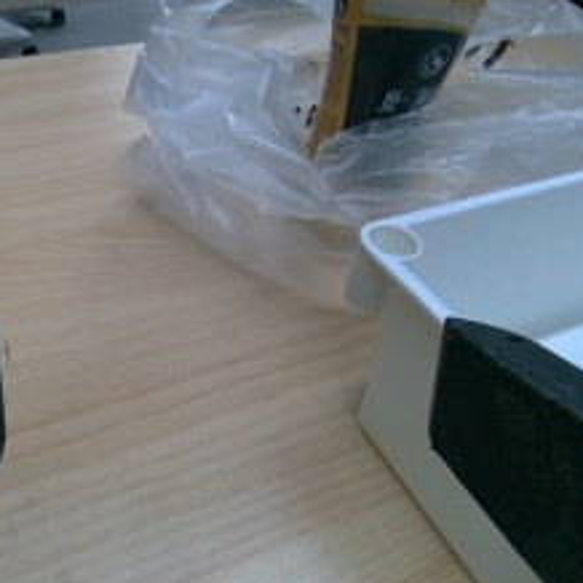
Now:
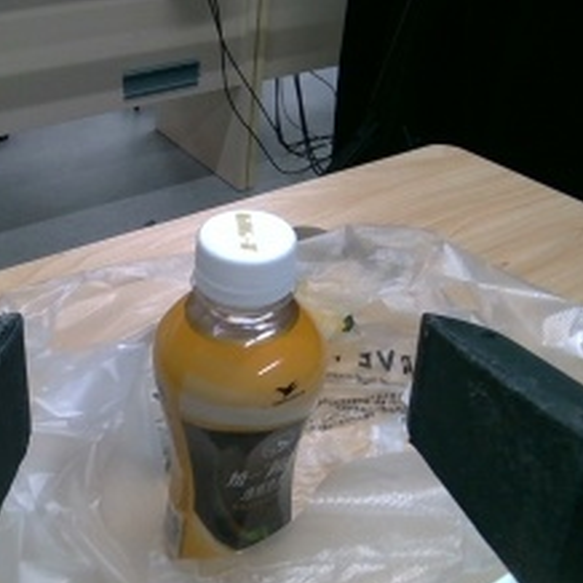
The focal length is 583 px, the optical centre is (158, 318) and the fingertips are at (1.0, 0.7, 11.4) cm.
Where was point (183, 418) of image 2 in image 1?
[361, 22]
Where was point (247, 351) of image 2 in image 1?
out of view
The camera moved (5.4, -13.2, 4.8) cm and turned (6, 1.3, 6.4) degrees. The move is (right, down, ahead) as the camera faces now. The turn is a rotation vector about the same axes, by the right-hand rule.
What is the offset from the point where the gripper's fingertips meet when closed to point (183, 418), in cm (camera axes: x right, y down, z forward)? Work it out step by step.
Match in image 1: (361, 22)
Lens distortion: small
Corrected for the turn = (361, 22) rotated by (-6, -1.3, -6.4) degrees = (308, 78)
Parallax in y = 78 − 418 = -340 px
Pixels from centre = 78 − 318 = -240 px
Depth = (focal length × move down − pixels from centre × move ahead) ÷ parallax = (583 × (-13.2) − (-240) × 4.8) ÷ (-340) = (-7695.6 − (-1152)) ÷ (-340) = -6543.6 ÷ (-340) = 19.2 cm
Right of the camera = (x − centre x) × depth ÷ focal length = (183 − 158) × 19.2 ÷ 583 = 0.8 cm
Down from the camera = (y − centre y) × depth ÷ focal length = (418 − 318) × 19.2 ÷ 583 = 3.3 cm
From the fingertips = (right, down, depth) − fingertips = (0.8, 3.3, 19.2) − (1.0, 0.7, 11.4) = (-0.2, 2.6, 7.8) cm
Would closing now pinch that exact spot? no
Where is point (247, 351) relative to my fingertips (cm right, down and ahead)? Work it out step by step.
Match in image 1: out of view, so can't triangulate
Depth by eye ≈ 17.4 cm
Right of the camera = (x − centre x) × depth ÷ focal length = (247 − 158) × 17.4 ÷ 583 = 2.7 cm
Down from the camera = (y − centre y) × depth ÷ focal length = (351 − 318) × 17.4 ÷ 583 = 1.0 cm
From the fingertips = (right, down, depth) − fingertips = (2.7, 1.0, 17.4) − (1.0, 0.7, 11.4) = (1.7, 0.3, 6.0) cm
Would closing now pinch that exact spot? no
